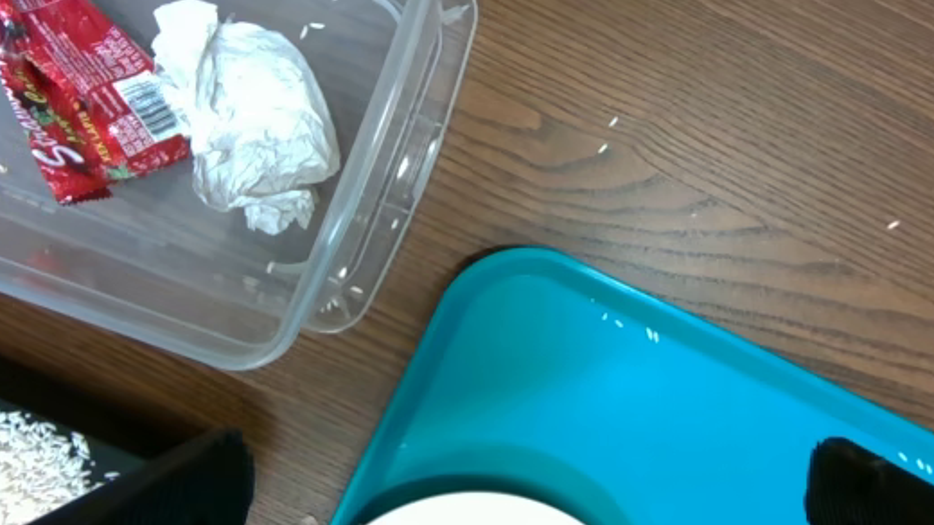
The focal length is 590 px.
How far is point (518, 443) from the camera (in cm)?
30.6
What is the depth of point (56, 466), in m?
0.291
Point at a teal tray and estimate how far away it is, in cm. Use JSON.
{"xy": [584, 401], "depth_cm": 30.6}
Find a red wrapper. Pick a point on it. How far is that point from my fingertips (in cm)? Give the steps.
Where the fingertips would meet: at (526, 460), depth ≈ 9.5 cm
Red wrapper: at (76, 72), depth ≈ 23.9 cm
Forward = object depth − fingertip depth = 23.9 − 9.5 = 14.4 cm
Right of the fingertips ≈ -18.8 cm
Down from the fingertips ≈ -10.9 cm
Straight-line distance = √(forward² + right² + down²) = √(14.4² + (-18.8)² + (-10.9)²) = 26.1 cm
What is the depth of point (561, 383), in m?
0.305
